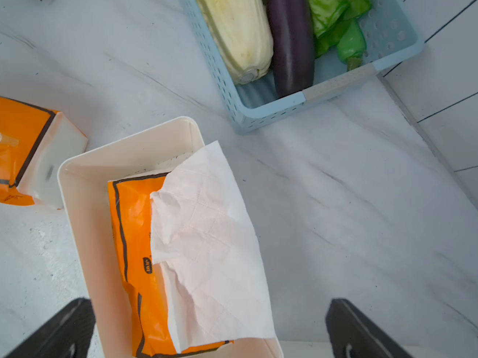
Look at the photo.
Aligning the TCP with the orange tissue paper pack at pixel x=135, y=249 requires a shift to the left.
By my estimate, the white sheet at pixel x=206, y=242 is twenty centimetres from the camera.
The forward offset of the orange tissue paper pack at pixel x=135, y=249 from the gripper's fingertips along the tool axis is ten centimetres.
